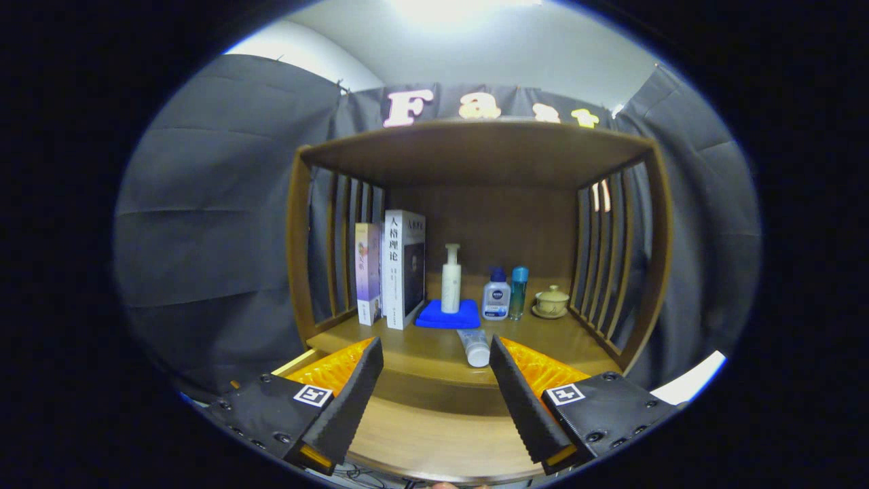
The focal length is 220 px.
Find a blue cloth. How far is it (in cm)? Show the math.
Location: (432, 318)
Opposite edges: (419, 314), (478, 314)
Size in the image = 478 - 419 = 59 px
Real size: about 13.4 cm
Distance = focal length * real size / size in the image = 220 * 13.4 / 59 = 50.0 cm
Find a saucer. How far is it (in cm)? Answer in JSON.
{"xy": [535, 311], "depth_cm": 49.3}
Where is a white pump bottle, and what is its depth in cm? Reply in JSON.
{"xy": [451, 277], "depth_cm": 49.8}
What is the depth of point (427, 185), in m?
0.567
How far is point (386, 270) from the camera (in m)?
0.418
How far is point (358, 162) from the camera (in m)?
0.377
